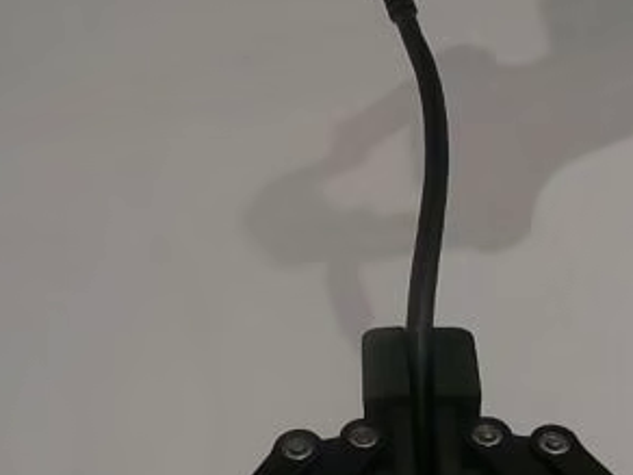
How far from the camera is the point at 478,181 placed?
316 mm

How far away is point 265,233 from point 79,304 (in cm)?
9.1

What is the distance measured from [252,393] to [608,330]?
13.3 centimetres

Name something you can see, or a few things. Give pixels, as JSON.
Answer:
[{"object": "cable", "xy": [430, 146]}]

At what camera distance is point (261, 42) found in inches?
17.19

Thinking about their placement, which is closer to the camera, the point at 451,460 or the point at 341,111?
the point at 451,460

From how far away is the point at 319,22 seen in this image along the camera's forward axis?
429 mm

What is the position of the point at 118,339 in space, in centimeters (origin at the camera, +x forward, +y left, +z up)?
(36.2, 8.2, -4.3)

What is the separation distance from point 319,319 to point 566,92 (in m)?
0.129

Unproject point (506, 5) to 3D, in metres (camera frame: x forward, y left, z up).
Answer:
(0.363, -0.081, 0.098)

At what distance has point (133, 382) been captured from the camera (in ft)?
1.139

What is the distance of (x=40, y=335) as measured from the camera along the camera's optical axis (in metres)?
0.383

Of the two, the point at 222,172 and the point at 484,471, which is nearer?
the point at 484,471

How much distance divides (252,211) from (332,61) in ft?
0.289

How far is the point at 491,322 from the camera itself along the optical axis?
0.926ft

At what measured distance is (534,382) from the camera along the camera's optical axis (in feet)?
0.870

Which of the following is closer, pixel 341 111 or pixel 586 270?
pixel 586 270

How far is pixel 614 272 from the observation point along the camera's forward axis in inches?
10.79
